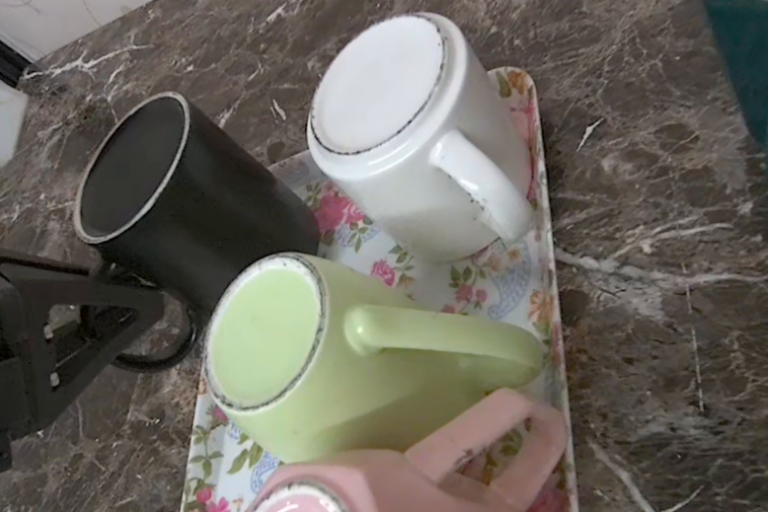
[request] Let me know the depth of the white mug @ 414,133.
1. 27 centimeters
2. 17 centimeters
[reply] 1. 27 centimeters
[request] What gripper opening do I need for the white mug @ 414,133?
1. 5 centimeters
2. 3 centimeters
3. 2 centimeters
4. 8 centimeters
[reply] 4. 8 centimeters
[request] What's the camera depth reading for the black mug @ 183,211?
1. 31 centimeters
2. 51 centimeters
[reply] 1. 31 centimeters
